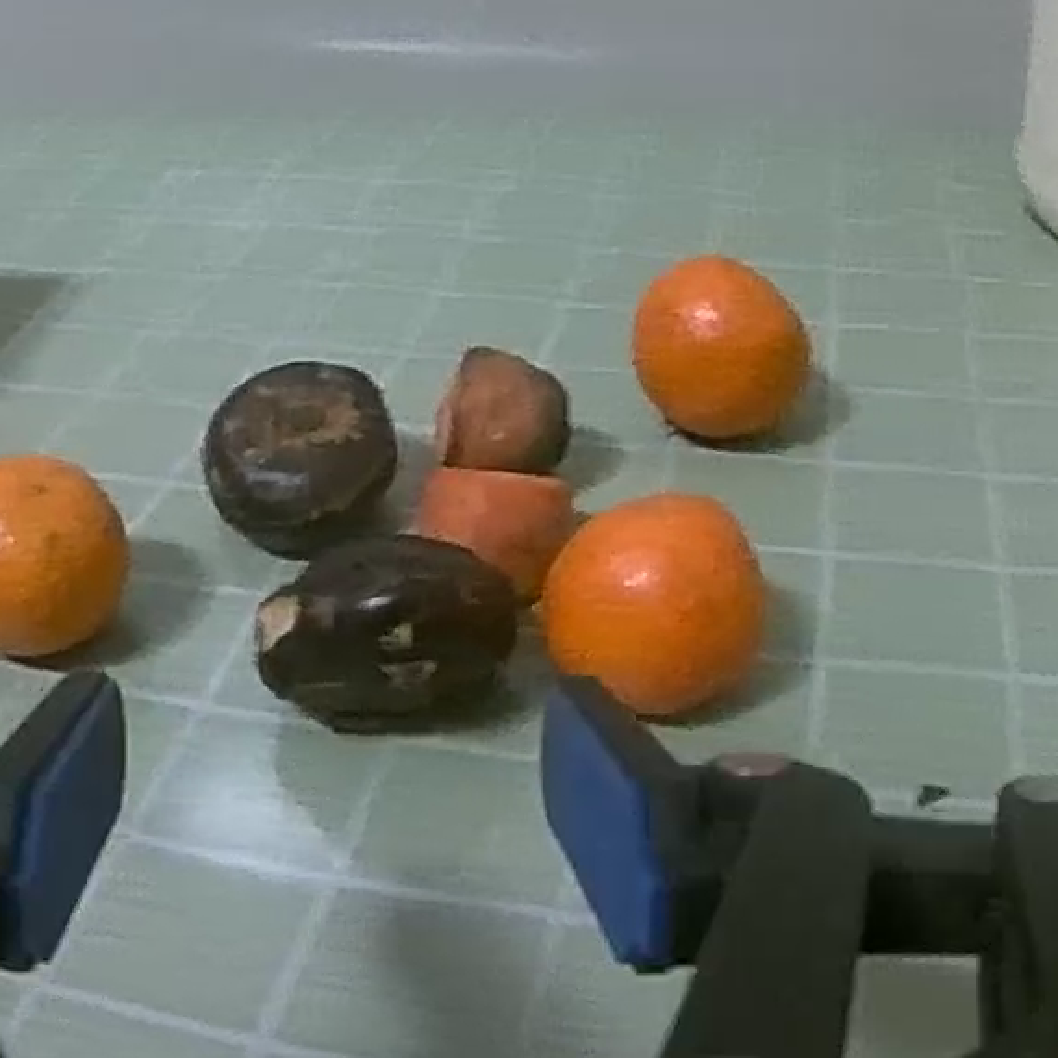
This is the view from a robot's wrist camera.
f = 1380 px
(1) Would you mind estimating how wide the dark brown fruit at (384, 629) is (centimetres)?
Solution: Looks like 3.1 centimetres.
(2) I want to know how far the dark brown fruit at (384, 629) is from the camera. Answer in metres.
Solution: Approximately 0.217 metres.
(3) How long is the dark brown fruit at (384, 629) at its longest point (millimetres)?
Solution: 44 millimetres or so.
